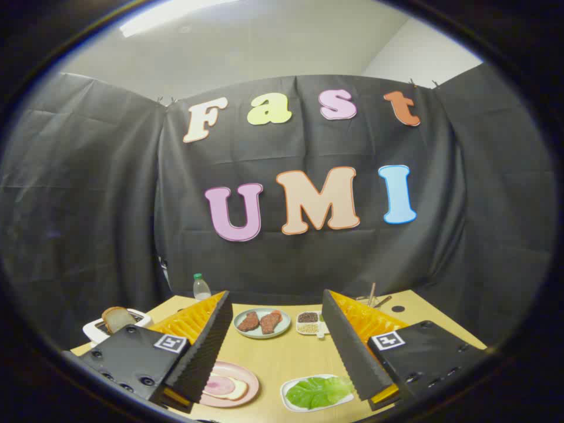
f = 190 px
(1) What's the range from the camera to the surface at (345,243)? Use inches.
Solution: roughly 32.8 in
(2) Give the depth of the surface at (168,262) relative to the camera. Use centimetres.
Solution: roughly 90.2 cm
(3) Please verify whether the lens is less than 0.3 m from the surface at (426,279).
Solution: nope
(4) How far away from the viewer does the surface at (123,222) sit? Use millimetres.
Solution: roughly 741 mm
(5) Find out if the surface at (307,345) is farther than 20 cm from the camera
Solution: yep
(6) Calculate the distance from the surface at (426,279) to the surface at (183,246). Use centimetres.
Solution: roughly 132.7 cm
